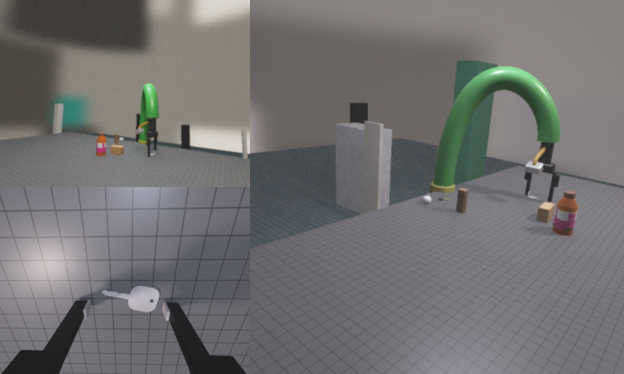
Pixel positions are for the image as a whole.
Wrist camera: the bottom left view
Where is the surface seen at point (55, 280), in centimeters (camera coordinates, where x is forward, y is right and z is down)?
(12.7, -6.5, 0.0)

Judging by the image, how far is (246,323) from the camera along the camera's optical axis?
142 mm

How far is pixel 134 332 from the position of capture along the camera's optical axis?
0.151m

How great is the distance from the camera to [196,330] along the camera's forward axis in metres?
0.148

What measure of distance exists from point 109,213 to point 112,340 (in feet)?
0.433

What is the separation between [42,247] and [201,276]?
14.1cm

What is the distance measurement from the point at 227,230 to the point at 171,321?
8.5 cm

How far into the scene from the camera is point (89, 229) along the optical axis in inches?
4.25

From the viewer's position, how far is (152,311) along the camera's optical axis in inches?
5.48

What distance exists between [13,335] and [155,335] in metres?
0.164

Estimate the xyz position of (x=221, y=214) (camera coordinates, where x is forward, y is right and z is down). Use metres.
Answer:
(0.102, 0.073, -0.050)

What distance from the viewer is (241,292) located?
0.419ft

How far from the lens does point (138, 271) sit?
0.399 ft

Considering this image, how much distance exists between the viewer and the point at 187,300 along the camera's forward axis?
133mm
